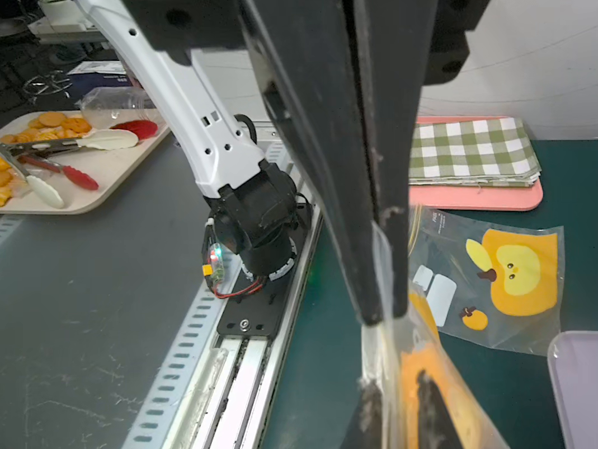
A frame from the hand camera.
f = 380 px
Question: At what distance from the camera does the spot at (353, 425) appear? No need to be exact.
Answer: 0.08 m

Question: At what distance from the camera does the spot at (585, 179) appear? No need to be exact.
Answer: 0.51 m

Question: At what distance from the camera does the spot at (192, 131) appear? No need to be exact.
Answer: 0.40 m

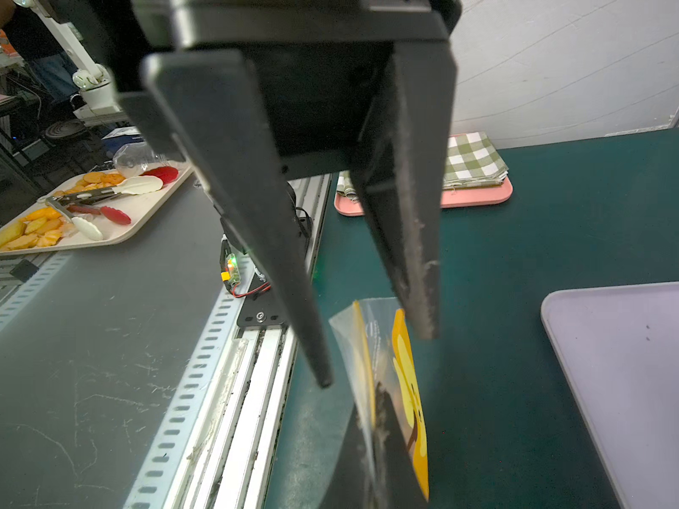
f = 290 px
Question: At what distance from the camera does the spot at (559, 28) appear? No need to be exact.
Answer: 0.45 m

Question: At what distance from the camera does the spot at (622, 140) appear? No need to be exact.
Answer: 0.51 m

Question: At what distance from the camera does the spot at (150, 365) appear? No need to be exact.
Answer: 0.39 m

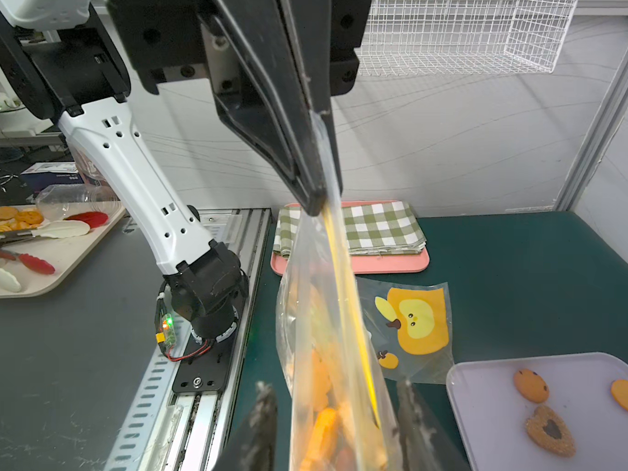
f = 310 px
Question: At what distance from the camera does the spot at (424, 98) appear? No need to be exact.
Answer: 0.60 m

Question: At what distance from the camera does the spot at (148, 36) appear? No need to be exact.
Answer: 0.12 m

Question: At what distance from the camera does the spot at (249, 313) appear? No need to be exact.
Answer: 0.54 m

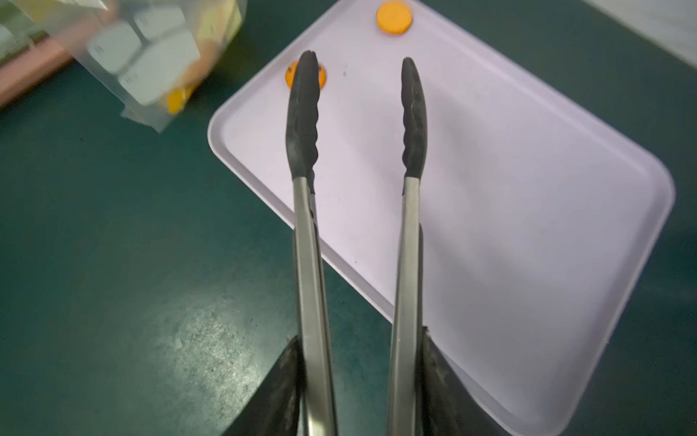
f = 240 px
Question: At what distance from the camera does the spot at (248, 133) appear? No need to be exact.
Answer: 0.26 m

Question: At what distance from the camera does the spot at (343, 88) appear? No need to be exact.
Answer: 0.27 m

Question: At what distance from the camera does the spot at (194, 237) appear? No need to be exact.
Answer: 0.23 m

